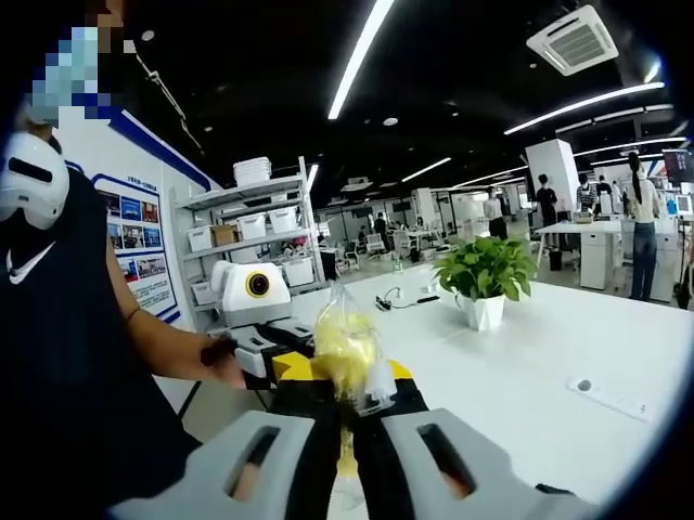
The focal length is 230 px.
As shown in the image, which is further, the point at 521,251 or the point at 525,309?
the point at 525,309

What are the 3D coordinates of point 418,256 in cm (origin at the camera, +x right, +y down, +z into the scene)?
(170.7, -0.7, 547.6)

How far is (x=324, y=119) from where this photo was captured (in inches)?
112.05

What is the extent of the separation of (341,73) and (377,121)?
55.81 inches

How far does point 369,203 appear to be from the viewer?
223.48 inches

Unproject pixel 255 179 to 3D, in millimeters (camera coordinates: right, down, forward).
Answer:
(-1033, -856, 2288)

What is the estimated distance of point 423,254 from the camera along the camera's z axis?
544.3cm

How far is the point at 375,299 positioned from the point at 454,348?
634 millimetres

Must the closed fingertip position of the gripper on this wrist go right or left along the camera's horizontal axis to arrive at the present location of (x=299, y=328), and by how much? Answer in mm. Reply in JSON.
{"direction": "left", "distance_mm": 60}

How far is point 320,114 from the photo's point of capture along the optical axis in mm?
2679

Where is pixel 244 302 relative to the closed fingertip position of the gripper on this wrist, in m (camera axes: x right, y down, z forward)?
(-0.117, -0.008, 0.085)

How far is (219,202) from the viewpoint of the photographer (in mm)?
2340

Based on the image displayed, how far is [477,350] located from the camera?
562 mm

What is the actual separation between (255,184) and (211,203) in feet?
2.230

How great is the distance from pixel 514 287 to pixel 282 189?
2425 millimetres

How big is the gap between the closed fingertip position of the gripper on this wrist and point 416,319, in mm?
844

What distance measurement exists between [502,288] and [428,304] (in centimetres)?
47.1

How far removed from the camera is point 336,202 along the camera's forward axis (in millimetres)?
5569

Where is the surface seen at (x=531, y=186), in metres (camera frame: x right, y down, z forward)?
(4.207, -1.602, 3.831)

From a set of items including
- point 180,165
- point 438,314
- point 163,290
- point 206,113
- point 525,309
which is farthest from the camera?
point 180,165

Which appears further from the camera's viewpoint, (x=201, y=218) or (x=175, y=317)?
(x=201, y=218)

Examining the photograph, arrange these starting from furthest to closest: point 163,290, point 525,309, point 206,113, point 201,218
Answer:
point 201,218
point 206,113
point 163,290
point 525,309

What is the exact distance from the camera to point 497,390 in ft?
1.239

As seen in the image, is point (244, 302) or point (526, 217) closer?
point (244, 302)

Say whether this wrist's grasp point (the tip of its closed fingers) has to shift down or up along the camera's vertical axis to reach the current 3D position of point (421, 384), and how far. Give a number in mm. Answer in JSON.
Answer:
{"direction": "down", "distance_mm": 272}

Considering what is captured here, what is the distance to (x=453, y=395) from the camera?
418 millimetres

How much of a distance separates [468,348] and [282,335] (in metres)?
0.617
